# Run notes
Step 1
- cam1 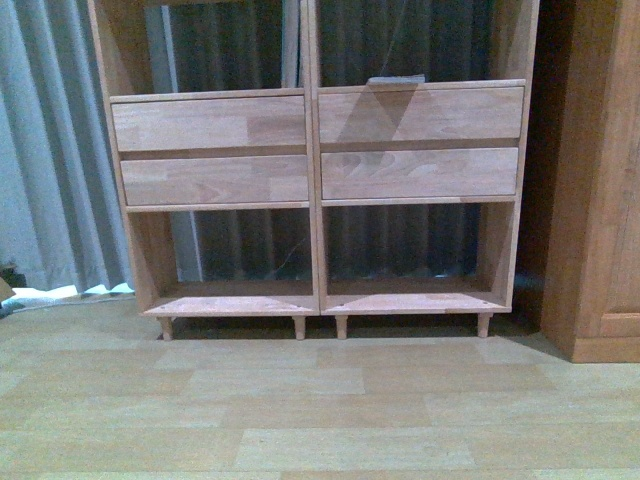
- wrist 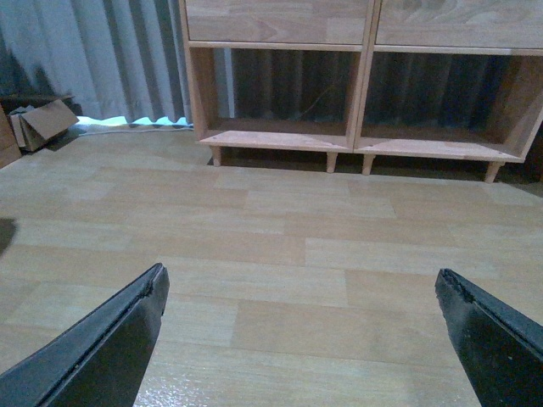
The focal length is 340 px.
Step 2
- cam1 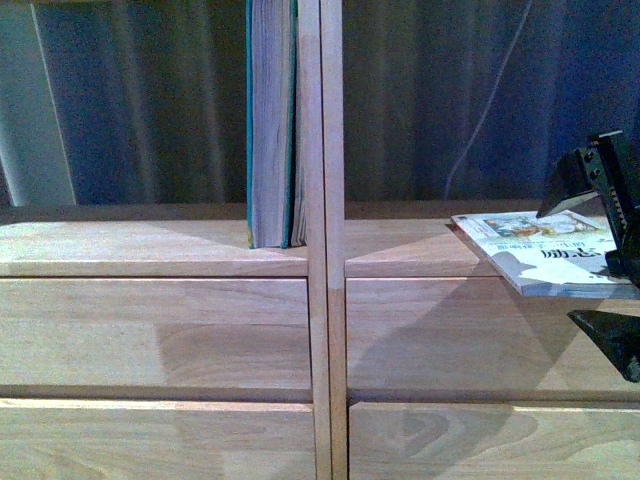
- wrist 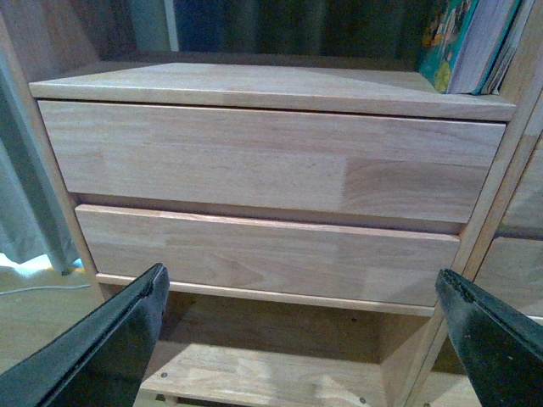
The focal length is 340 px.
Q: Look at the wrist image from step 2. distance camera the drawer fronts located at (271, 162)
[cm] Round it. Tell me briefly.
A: The drawer fronts located at (271, 162) sits 42 cm from the camera.
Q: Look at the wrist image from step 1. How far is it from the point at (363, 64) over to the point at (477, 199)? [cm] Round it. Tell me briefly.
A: The estimated distance from the point at (477, 199) to the point at (363, 64) is 60 cm.
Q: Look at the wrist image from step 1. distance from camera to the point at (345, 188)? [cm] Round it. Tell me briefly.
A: Measured from the camera, the point at (345, 188) is 120 cm away.
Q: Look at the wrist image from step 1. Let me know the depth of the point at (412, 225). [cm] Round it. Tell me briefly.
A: The depth of the point at (412, 225) is 102 cm.
